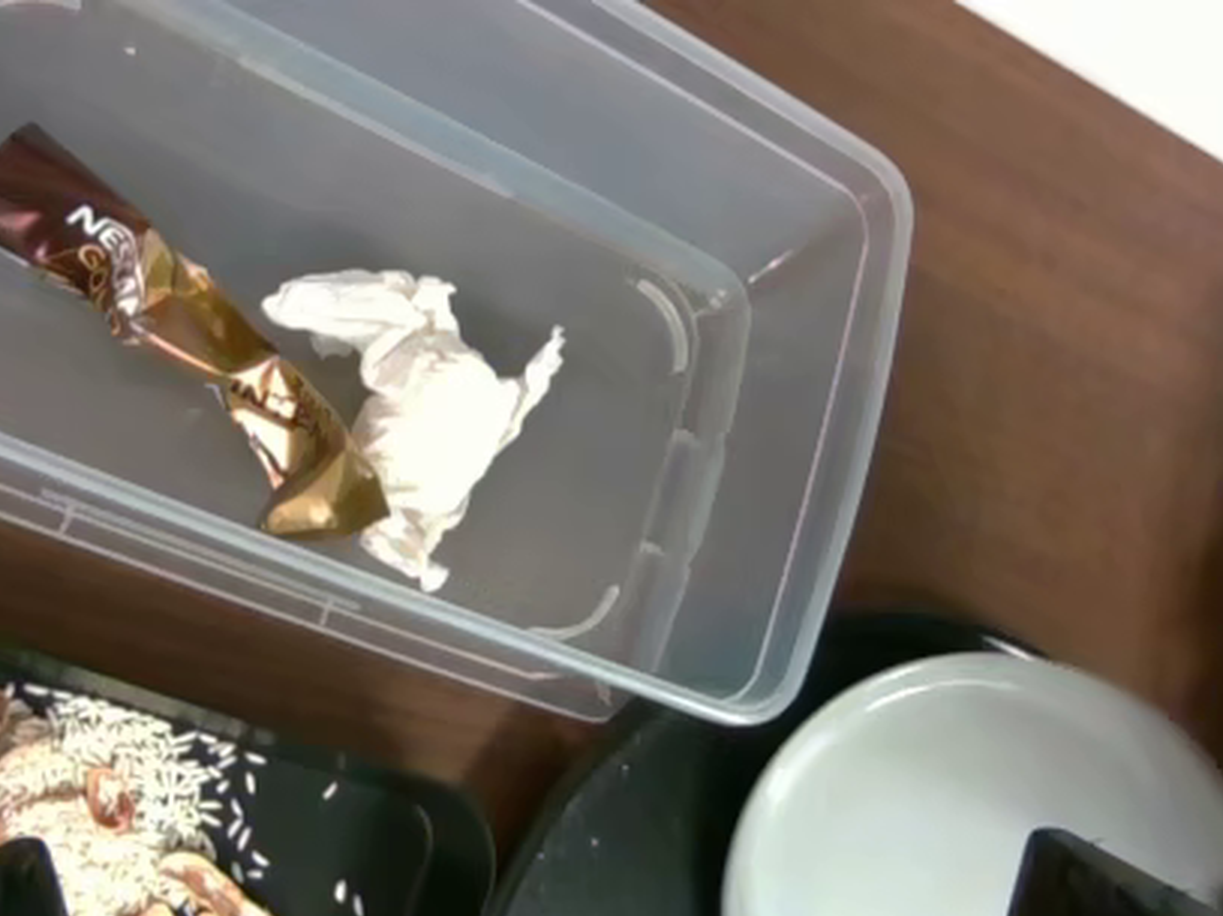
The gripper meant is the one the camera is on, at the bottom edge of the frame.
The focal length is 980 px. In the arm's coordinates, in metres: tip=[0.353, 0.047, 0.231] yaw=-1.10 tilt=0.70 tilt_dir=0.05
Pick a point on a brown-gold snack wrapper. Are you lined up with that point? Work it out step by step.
Brown-gold snack wrapper: at (40, 208)
Spot straight below the gripper: (300, 764)
Error right in the picture ~ -0.084 m
Error up in the picture ~ 0.156 m
Picture right, in the arm's axes = (cos(yaw), sin(yaw)) = (cos(-1.10), sin(-1.10)) = (0.454, -0.891)
Picture up, in the arm's axes = (-sin(yaw), cos(yaw)) = (0.891, 0.454)
Move = error right * picture right + error up * picture up = -0.084 * (0.454, -0.891) + 0.156 * (0.891, 0.454) = (0.101, 0.146) m
Target = tip + move = (0.353, 0.047) + (0.101, 0.146) = (0.454, 0.193) m
Length of the move = sqrt(0.101**2 + 0.146**2) = 0.178 m
Lined up (within 0.02 m)? 0.178 >= 0.02, so no
